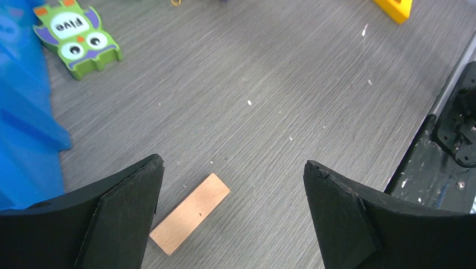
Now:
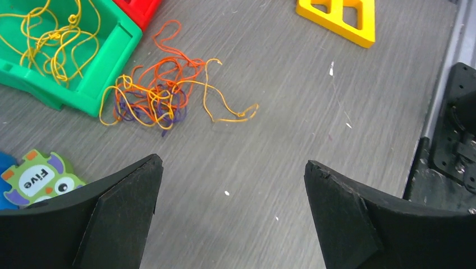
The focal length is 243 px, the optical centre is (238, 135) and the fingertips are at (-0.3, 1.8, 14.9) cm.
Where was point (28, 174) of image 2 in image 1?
[62, 18]
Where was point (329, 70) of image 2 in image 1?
[362, 30]
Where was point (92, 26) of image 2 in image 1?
out of view
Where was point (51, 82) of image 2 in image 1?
out of view
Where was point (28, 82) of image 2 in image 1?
out of view
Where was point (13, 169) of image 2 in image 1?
[47, 8]
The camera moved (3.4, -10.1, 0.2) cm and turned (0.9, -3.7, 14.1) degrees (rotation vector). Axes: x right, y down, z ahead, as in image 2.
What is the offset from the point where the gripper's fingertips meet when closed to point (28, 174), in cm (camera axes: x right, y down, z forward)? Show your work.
In image 1: (62, 18)
Lens distortion: small
With the camera's turn undone = (62, 18) rotated by (-0.9, 3.7, -14.1) degrees = (65, 70)
Disparity in y = 70 − 174 = -104 px
Pixels from centre = 70 − 135 = -65 px
Depth = (focal length × move down − pixels from centre × move ahead) / disparity = (243 × (-10.1) − (-65) × 0.2) / (-104) = (-2454.3 − (-13)) / (-104) = -2441.3 / (-104) = 23.5 cm
Right of the camera ≈ -20.5 cm
Down from the camera ≈ 3.9 cm
From the fingertips = (right, down, depth) − fingertips = (-20.5, 3.9, 23.5) − (-0.3, 1.8, 14.9) = (-20.2, 2.1, 8.6) cm
Between the fingers? no
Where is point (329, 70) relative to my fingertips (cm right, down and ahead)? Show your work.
In image 1: (362, 30)
Lens distortion: small
With the camera's turn undone = (362, 30) rotated by (-0.9, 3.7, -14.1) degrees = (351, 2)
Disparity in y = 2 − 70 = -68 px
Pixels from centre = 2 − 135 = -133 px
Depth = (focal length × move down − pixels from centre × move ahead) / disparity = (243 × (-10.1) − (-133) × 0.2) / (-68) = (-2454.3 − (-26.6)) / (-68) = -2427.7 / (-68) = 35.7 cm
Right of the camera = (x − centre x) × depth / focal length = (329 − 238) × 35.7 / 243 = 13.4 cm
Down from the camera = (y − centre y) × depth / focal length = (70 − 135) × 35.7 / 243 = -9.5 cm
From the fingertips = (right, down, depth) − fingertips = (13.4, -9.5, 35.7) − (-0.3, 1.8, 14.9) = (13.7, -11.3, 20.8) cm
Between the fingers? no
